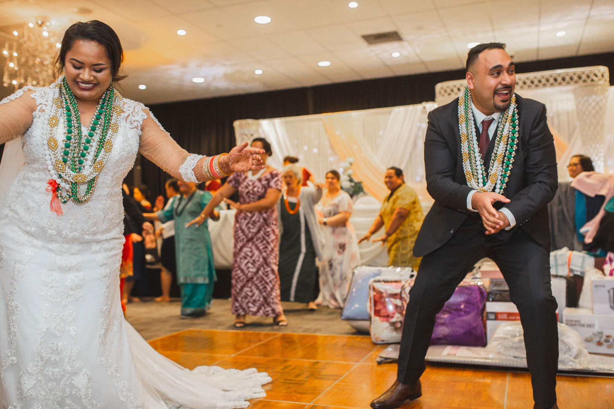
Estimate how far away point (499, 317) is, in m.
3.25
